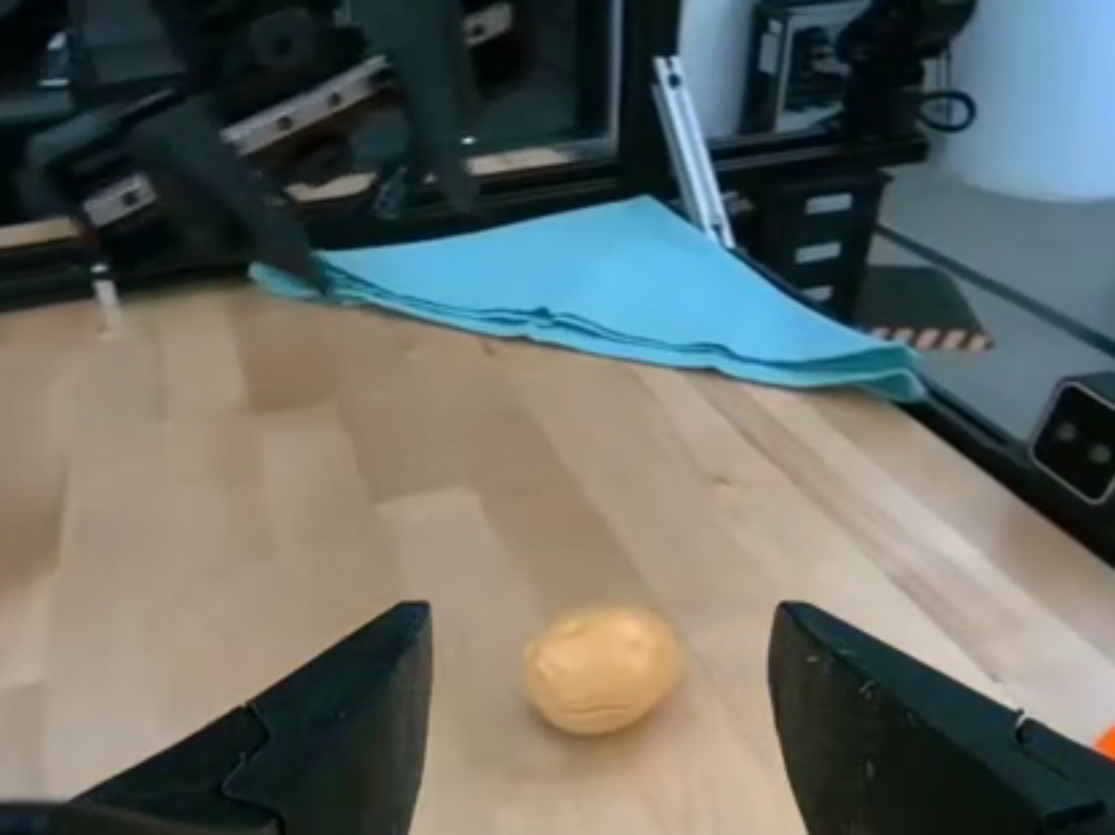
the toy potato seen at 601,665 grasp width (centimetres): 5.6
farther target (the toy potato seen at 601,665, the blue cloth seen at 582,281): blue cloth
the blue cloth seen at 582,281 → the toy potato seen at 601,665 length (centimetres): 34.0
